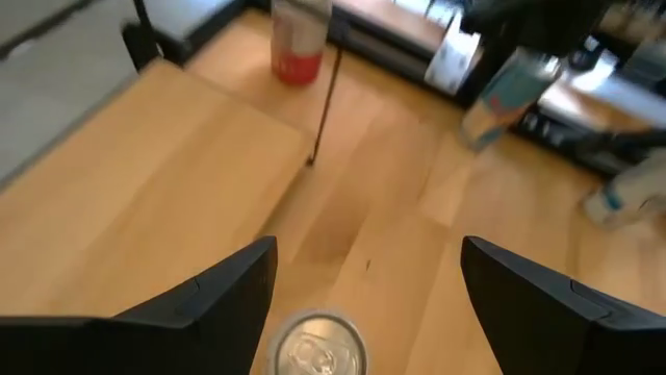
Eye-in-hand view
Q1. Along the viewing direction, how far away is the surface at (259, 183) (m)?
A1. 0.319

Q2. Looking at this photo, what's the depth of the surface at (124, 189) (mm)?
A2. 293

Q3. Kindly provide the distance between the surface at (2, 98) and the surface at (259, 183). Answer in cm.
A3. 156.8

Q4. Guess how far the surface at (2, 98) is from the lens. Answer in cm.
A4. 127.2

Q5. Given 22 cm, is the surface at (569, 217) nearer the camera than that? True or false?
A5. false

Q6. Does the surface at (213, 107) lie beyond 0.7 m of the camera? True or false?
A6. false

